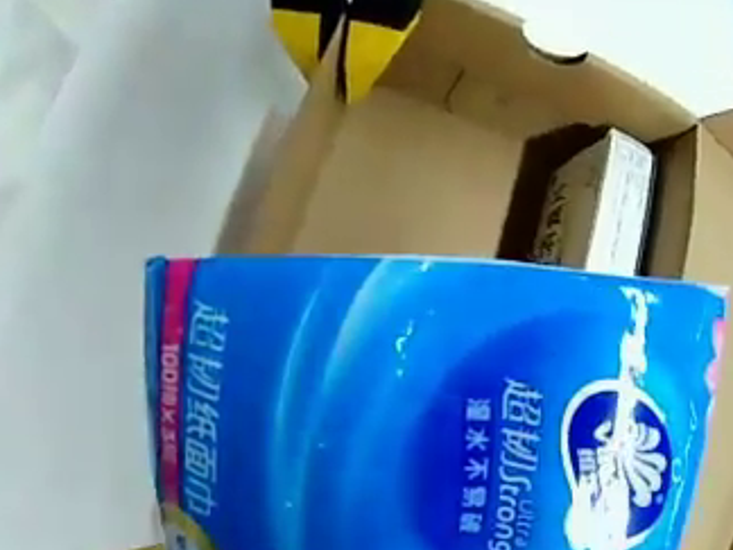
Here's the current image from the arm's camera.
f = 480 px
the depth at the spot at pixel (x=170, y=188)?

22.9cm

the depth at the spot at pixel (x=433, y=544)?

5.1cm

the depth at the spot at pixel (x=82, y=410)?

21.1cm

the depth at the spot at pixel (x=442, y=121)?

24.4cm

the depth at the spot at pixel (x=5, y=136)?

22.0cm

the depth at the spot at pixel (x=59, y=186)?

22.2cm

